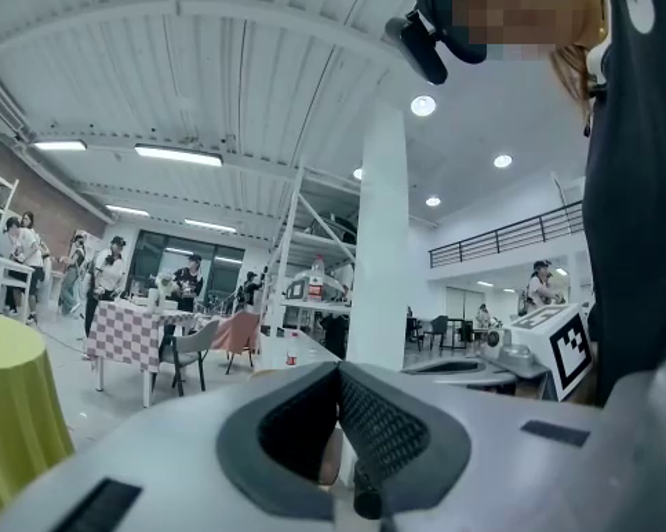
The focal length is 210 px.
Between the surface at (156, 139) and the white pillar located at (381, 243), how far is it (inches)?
around 131.1 in
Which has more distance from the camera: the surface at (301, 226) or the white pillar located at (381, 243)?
the surface at (301, 226)
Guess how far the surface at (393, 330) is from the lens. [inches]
around 44.2 in
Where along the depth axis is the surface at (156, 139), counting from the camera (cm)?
around 211.0 cm
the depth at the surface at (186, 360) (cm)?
around 142.7 cm
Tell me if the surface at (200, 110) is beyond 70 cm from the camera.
yes
